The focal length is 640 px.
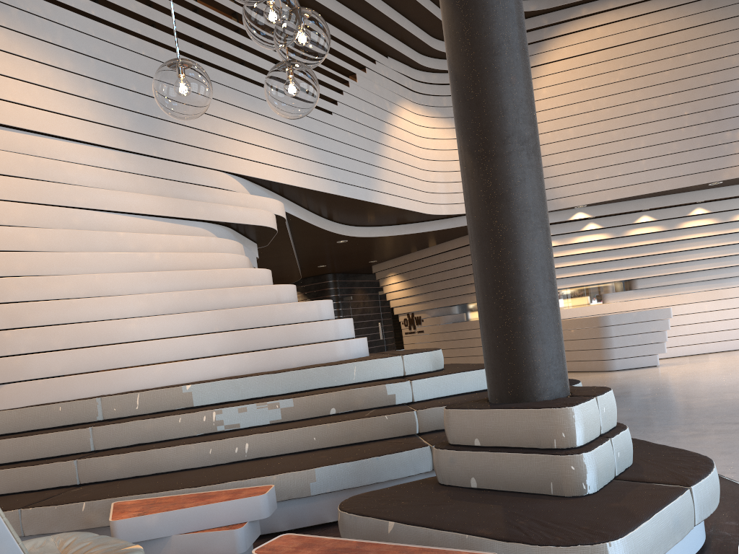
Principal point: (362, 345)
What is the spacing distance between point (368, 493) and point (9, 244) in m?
3.14

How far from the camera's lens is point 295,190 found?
7508 mm

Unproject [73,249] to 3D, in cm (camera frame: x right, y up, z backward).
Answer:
(-216, 72, -475)

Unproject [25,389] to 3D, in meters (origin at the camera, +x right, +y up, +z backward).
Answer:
(-2.28, -0.29, -4.32)

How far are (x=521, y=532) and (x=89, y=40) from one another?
507 cm

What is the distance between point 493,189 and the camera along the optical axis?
284 cm

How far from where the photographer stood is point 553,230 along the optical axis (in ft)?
35.2

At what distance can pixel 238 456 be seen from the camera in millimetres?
4139

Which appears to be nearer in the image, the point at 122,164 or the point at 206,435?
the point at 206,435

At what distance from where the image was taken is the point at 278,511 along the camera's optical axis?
12.3 feet

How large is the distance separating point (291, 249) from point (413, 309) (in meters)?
5.18

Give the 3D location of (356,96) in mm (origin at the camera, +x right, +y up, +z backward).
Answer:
(-81, 3398, -8662)

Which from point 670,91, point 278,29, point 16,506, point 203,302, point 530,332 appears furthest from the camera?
point 670,91

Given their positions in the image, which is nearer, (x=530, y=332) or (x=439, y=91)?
(x=530, y=332)

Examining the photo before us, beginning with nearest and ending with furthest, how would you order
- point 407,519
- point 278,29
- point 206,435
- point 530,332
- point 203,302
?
1. point 278,29
2. point 407,519
3. point 530,332
4. point 206,435
5. point 203,302

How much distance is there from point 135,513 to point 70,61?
12.2ft

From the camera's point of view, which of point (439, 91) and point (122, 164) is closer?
point (122, 164)

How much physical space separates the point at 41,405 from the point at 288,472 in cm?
187

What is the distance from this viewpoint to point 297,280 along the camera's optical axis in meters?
14.8

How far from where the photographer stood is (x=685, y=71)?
378 inches

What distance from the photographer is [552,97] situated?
1024 cm

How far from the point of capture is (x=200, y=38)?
6212mm

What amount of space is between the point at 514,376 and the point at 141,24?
4.82m
